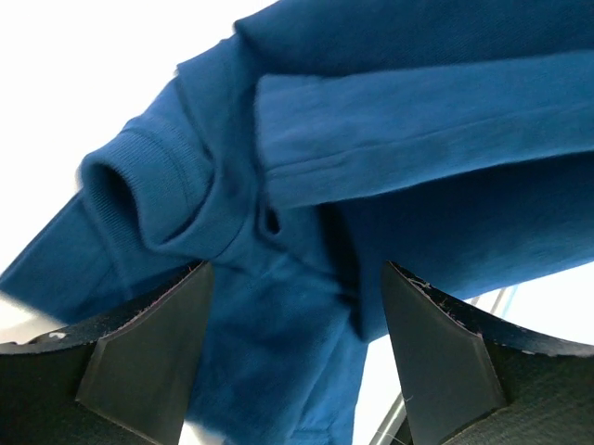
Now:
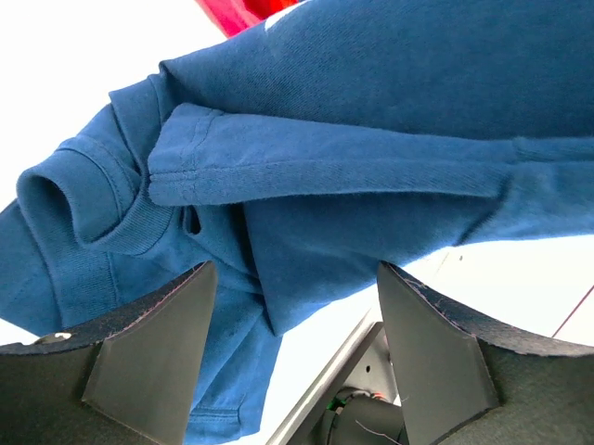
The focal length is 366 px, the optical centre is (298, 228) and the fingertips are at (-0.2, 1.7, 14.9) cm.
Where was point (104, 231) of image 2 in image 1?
[175, 230]
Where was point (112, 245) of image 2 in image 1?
[184, 247]
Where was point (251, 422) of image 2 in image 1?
[342, 443]
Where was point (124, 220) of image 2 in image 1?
[198, 217]
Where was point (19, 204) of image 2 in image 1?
[82, 197]
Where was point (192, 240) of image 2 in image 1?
[268, 240]
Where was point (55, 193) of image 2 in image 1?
[119, 184]
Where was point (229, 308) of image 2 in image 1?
[316, 311]
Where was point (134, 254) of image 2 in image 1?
[207, 257]
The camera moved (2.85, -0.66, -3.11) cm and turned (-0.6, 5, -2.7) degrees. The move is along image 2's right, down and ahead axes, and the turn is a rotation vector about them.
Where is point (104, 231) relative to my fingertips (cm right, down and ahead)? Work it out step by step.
Same point in image 1: (175, 230)
Lens distortion: small
Without the rotation = (175, 230) rotated by (0.6, -5, 2.7) degrees = (138, 219)
Parallax in x = 138 - 104 = 34 px
Pixels from centre = 138 - 298 = -160 px
Depth = (focal length * move right - pixels from centre * move ahead) / parallax = (366 * 2.85 - (-160) * (-3.11)) / 34 = (1043.1 - 497.6) / 34 = 545.5 / 34 = 16.0 cm
Right of the camera = (x - centre x) * depth / focal length = (104 - 298) * 16.0 / 366 = -8.5 cm
Down from the camera = (y - centre y) * depth / focal length = (231 - 228) * 16.0 / 366 = 0.1 cm
Offset = (right, down, depth) - fingertips = (-8.5, 0.1, 16.0) - (-0.2, 1.7, 14.9) = (-8.3, -1.6, 1.1) cm
Between the fingers? no
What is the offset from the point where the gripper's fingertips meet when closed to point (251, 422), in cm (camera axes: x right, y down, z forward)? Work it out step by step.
Same point in image 1: (342, 443)
Lens distortion: small
Without the rotation = (342, 443) rotated by (0.6, -5, 2.7) degrees = (300, 438)
Parallax in x = 300 - 251 = 49 px
Pixels from centre = 300 - 298 = 2 px
Depth = (focal length * move right - pixels from centre * move ahead) / parallax = (366 * 2.85 - 2 * (-3.11)) / 49 = (1043.1 - (-6.22)) / 49 = 1049.32 / 49 = 21.4 cm
Right of the camera ~ -2.8 cm
Down from the camera ~ 11.5 cm
Offset = (right, down, depth) - fingertips = (-2.8, 11.5, 21.4) - (-0.2, 1.7, 14.9) = (-2.6, 9.8, 6.5) cm
Between the fingers? no
